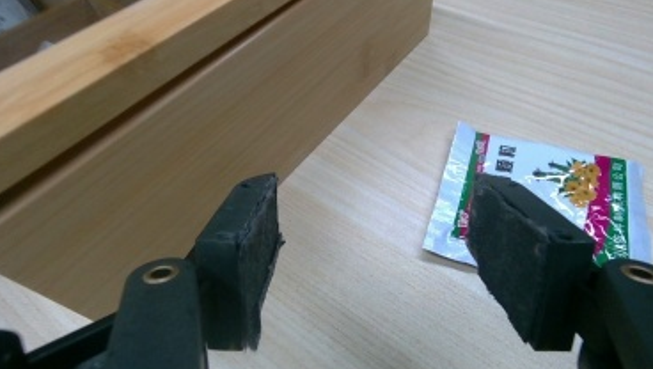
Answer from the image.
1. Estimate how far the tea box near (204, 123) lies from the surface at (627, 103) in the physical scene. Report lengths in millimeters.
209 mm
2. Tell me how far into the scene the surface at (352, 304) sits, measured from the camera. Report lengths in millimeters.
147 mm
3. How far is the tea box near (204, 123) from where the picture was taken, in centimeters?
12.7 cm
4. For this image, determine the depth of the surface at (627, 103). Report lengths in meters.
0.193 m
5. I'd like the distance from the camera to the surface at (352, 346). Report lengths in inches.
5.4 in
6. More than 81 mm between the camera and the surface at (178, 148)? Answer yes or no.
yes
